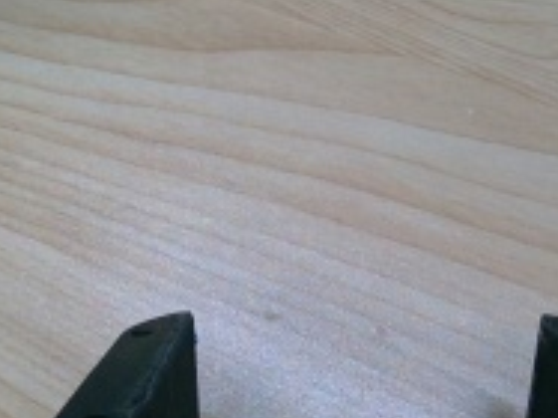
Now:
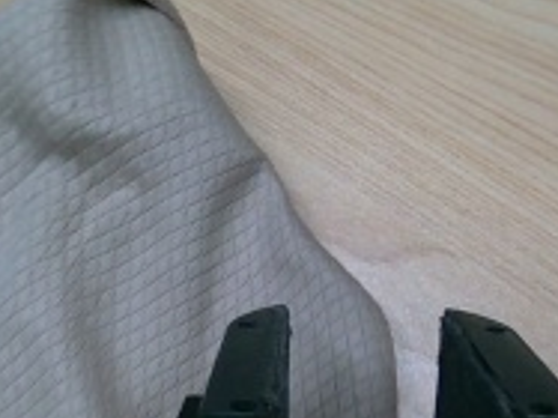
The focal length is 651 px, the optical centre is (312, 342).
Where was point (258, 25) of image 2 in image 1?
out of view
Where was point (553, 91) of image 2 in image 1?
out of view
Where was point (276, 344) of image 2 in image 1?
on the gripper
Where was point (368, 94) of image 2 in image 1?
out of view
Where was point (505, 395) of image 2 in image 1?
on the gripper
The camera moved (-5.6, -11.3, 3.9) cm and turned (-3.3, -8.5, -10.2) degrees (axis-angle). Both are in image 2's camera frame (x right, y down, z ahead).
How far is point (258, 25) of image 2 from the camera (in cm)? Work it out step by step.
Match in image 1: out of view, so can't triangulate
Depth: about 17.8 cm
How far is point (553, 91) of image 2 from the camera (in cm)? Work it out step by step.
Match in image 1: out of view, so can't triangulate
Depth: about 16.2 cm
